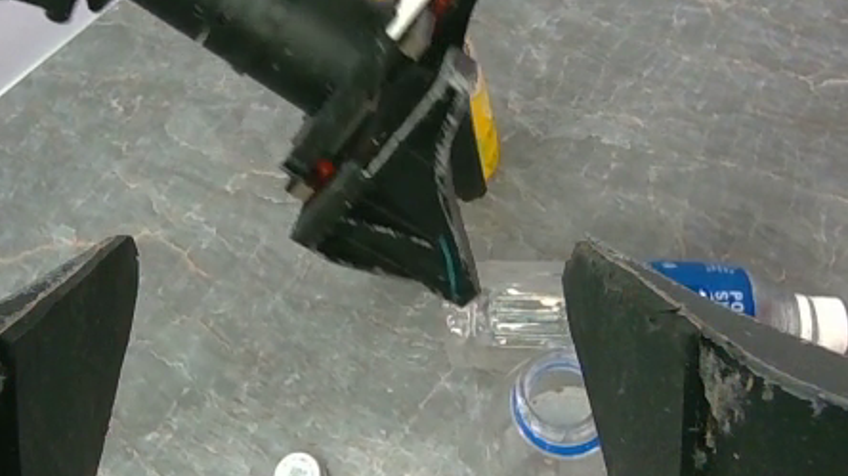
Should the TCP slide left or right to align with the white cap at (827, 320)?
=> Right!
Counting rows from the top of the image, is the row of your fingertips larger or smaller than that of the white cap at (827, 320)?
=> The row number is smaller for the fingertips.
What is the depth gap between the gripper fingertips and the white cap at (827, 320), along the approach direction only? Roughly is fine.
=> The white cap at (827, 320) is 10 centimeters ahead.
